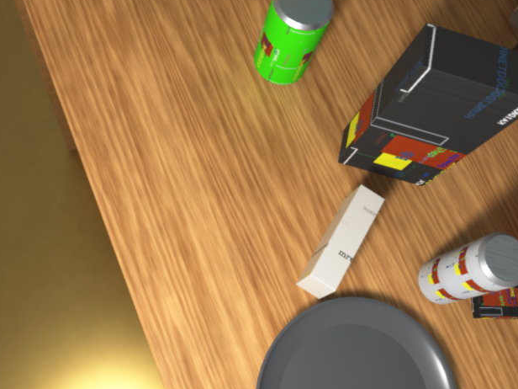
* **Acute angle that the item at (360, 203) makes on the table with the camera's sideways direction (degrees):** 59 deg
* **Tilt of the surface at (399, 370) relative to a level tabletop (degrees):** 0 deg
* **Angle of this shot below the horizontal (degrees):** 69 deg
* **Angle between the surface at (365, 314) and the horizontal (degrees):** 27 deg
